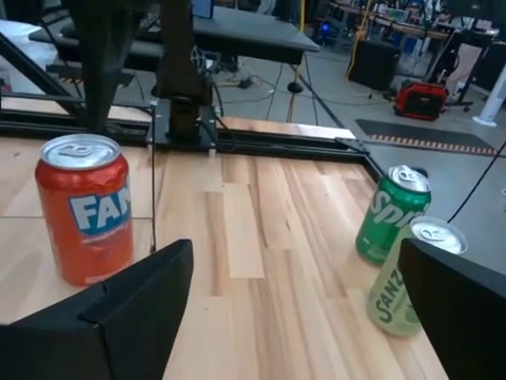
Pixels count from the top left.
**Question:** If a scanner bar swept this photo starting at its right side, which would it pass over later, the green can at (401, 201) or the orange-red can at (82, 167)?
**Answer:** the orange-red can

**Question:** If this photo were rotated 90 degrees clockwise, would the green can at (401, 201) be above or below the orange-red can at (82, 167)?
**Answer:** below

